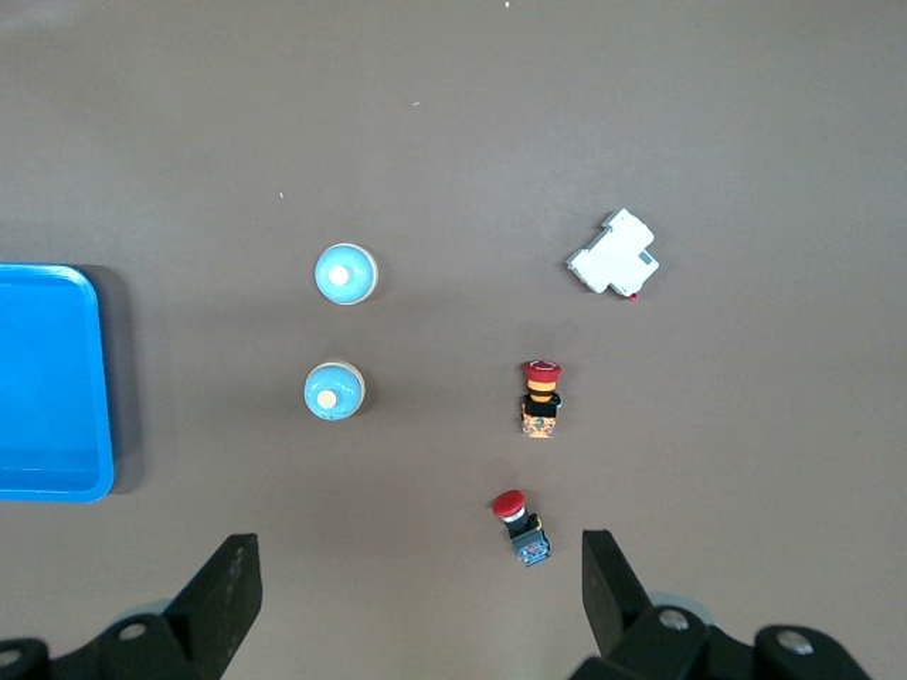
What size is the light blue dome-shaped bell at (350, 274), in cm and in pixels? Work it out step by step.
True span ~ 6.1 cm
Opposite edges: (315, 274), (377, 274)
Apparent span = 377 - 315 = 62 px
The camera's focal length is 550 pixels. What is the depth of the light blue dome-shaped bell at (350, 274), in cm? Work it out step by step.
Depth = focal length * true span / apparent span = 550 * 6.1 / 62 = 54.1 cm
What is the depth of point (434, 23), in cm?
53.4
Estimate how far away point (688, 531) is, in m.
0.620
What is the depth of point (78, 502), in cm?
60.6
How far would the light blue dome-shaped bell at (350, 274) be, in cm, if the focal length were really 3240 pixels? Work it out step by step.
Depth = focal length * true span / apparent span = 3240 * 6.1 / 62 = 318.8 cm
